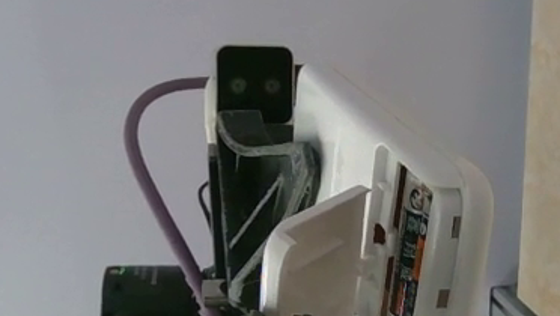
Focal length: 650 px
<question>Pixel (262, 30) and the batteries at (407, 264): which is further from the camera? Answer in JSON.</question>
<answer>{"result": "pixel (262, 30)"}</answer>
<question>What depth would a depth sensor at the camera report for the white battery cover at (319, 273)? (in metres) Roughly is fine. Answer in JSON.</question>
<answer>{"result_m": 0.16}</answer>
<question>How long would a straight line from the white battery cover at (319, 273) to the batteries at (407, 264) be? (in metres) Roughly is fine. Answer in JSON.</question>
<answer>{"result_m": 0.02}</answer>
